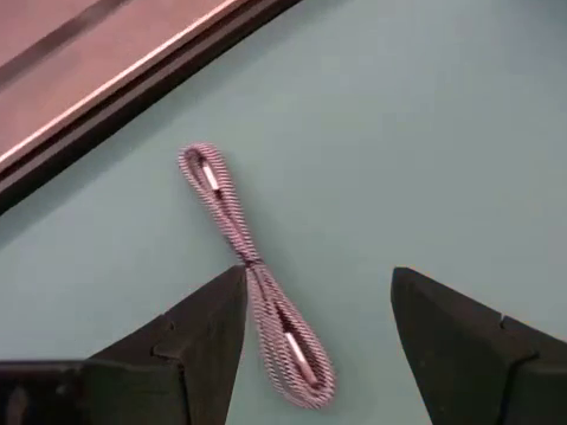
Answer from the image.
Point x=317, y=181 sits deeper in the scene than point x=358, y=388, by 0.040m.
The depth at point x=503, y=47 is 0.269m.
A straight line from point x=355, y=213 to point x=522, y=18 would be 0.192m long.
The depth at point x=424, y=36 is 0.280m.
